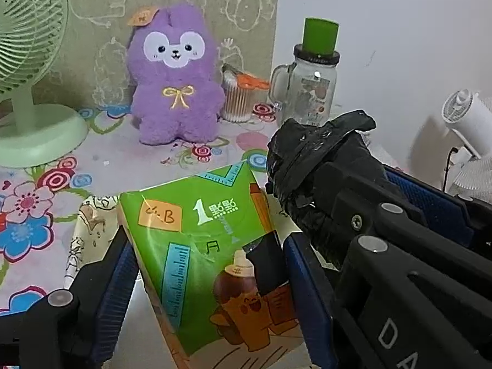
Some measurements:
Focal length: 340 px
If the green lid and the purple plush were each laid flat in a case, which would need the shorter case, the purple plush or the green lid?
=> the green lid
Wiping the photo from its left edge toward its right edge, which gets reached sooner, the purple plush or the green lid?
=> the purple plush
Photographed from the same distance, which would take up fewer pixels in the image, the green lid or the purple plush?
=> the green lid
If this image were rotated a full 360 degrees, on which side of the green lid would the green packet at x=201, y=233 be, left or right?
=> left
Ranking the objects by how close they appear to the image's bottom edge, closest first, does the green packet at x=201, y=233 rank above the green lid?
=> yes
